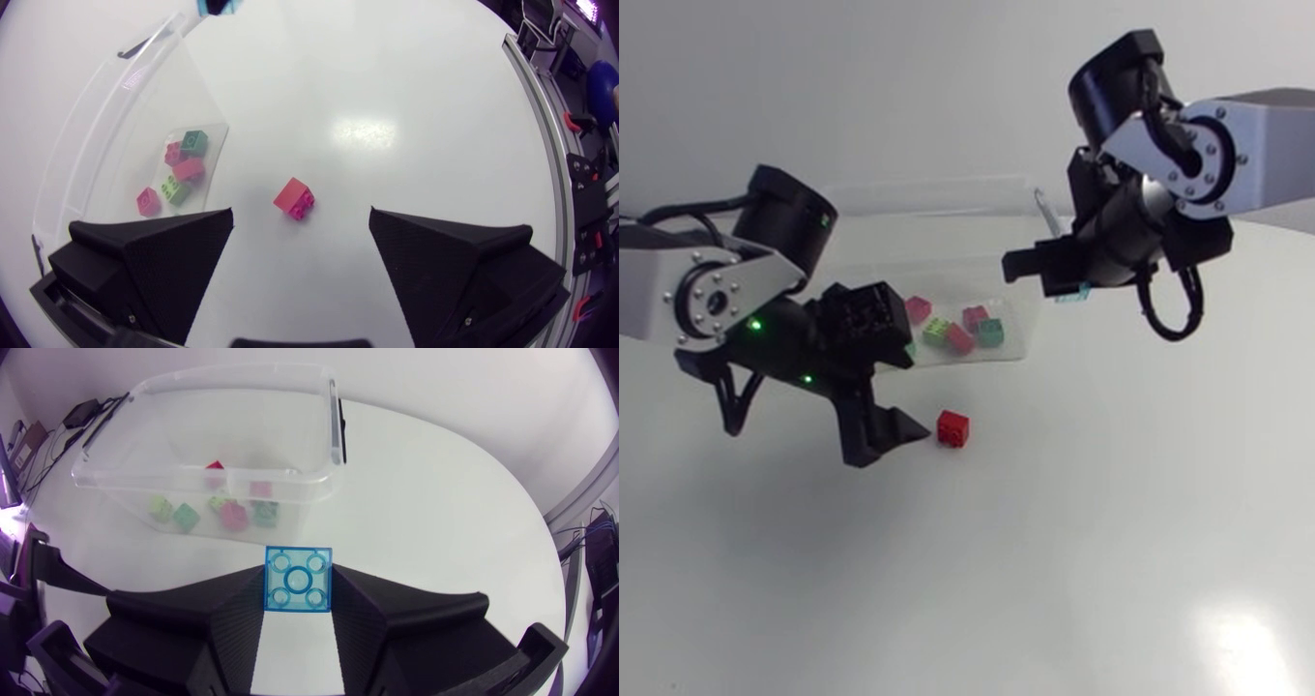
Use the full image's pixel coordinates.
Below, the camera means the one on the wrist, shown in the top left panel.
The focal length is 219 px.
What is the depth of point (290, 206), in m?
0.197
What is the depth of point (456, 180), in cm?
19.5
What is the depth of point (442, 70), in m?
0.267
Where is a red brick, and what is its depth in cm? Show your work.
Position in the image: (295, 199)
Edges: (285, 212), (306, 186)
Apparent span = √((306 - 285)² + (212 - 186)²) = 33 px
Actual span ≈ 3.1 cm
Distance = focal length · actual span / apparent span = 219 · 3.1 / 33 = 20.6 cm
